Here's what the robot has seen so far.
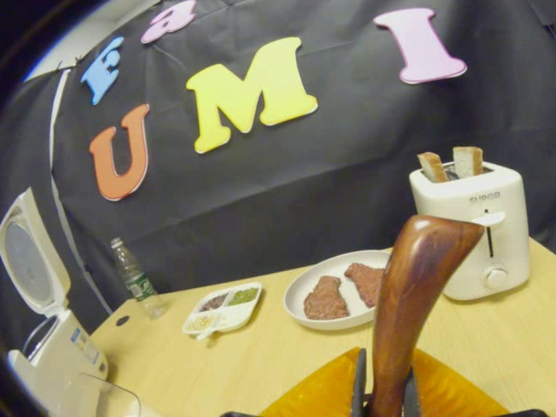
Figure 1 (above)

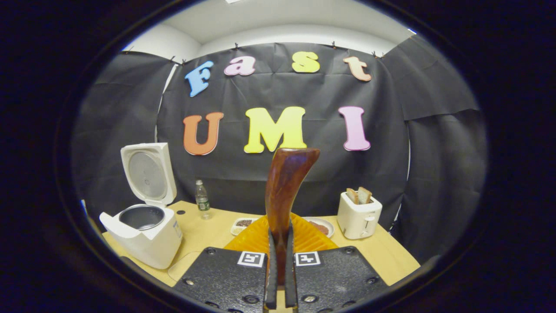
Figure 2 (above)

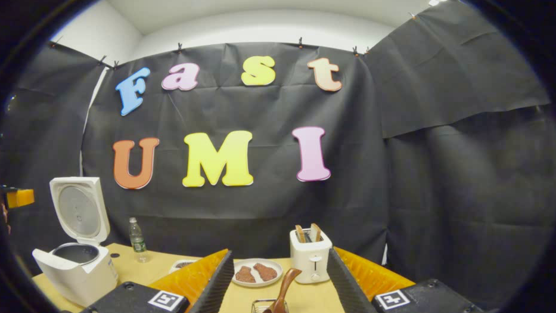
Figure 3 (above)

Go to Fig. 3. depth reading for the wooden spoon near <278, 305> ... 26.0 cm
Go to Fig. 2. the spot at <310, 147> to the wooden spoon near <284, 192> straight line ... 68.5 cm
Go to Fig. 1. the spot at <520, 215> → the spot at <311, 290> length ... 34.5 cm
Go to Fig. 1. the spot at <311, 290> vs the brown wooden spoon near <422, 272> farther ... the spot at <311, 290>
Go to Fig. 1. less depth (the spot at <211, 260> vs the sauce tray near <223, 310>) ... the sauce tray near <223, 310>
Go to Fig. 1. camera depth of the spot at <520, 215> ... 19.7 cm
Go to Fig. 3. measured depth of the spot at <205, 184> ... 86.0 cm
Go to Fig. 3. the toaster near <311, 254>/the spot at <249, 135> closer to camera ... the toaster near <311, 254>
